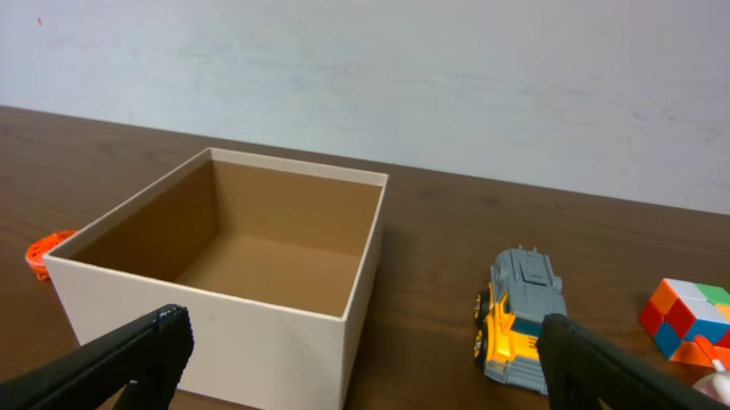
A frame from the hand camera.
Input: If the frame were rotated by two half-turns, where would the truck sit relative to the coloured cube @ <696, 318>, left or right?
Output: left
Input: Tallying items from right to left across the image, does the truck get tallied before the coloured cube @ <696, 318>?
Output: no
